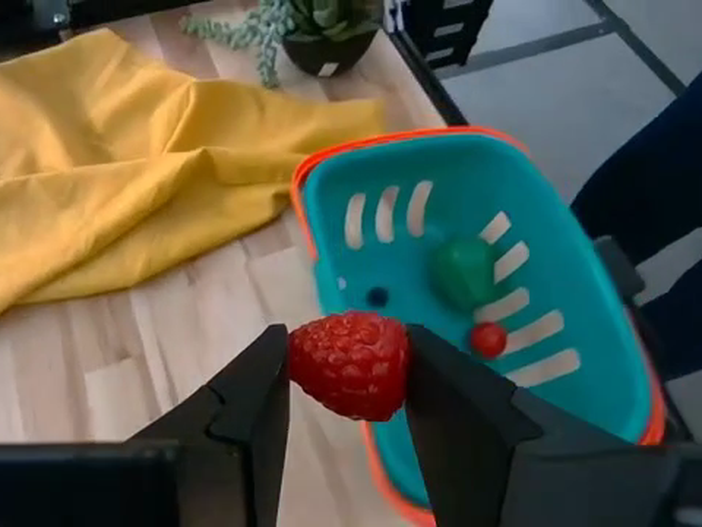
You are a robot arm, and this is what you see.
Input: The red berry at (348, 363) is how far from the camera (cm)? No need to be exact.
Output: 10 cm
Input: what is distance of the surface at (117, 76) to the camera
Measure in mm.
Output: 428 mm
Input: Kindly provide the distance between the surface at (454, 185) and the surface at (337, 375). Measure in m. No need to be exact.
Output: 0.30 m
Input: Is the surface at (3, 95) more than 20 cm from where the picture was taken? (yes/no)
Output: yes
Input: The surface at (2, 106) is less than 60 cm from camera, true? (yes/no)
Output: yes
